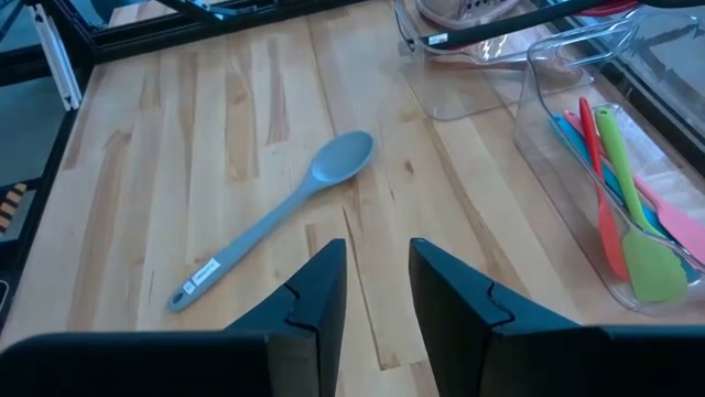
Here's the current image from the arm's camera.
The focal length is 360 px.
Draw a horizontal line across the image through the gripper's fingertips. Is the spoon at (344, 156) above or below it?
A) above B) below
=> A)
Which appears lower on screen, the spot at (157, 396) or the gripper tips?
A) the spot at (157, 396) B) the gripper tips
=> A)
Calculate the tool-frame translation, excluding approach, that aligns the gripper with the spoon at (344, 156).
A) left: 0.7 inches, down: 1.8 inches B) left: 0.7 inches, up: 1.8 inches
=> A)
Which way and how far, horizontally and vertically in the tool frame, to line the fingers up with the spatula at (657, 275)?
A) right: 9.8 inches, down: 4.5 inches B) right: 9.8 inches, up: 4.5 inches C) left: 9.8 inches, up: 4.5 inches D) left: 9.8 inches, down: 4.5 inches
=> A)
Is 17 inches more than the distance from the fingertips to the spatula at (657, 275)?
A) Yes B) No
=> A)
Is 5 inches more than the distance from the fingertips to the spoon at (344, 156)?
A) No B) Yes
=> A)
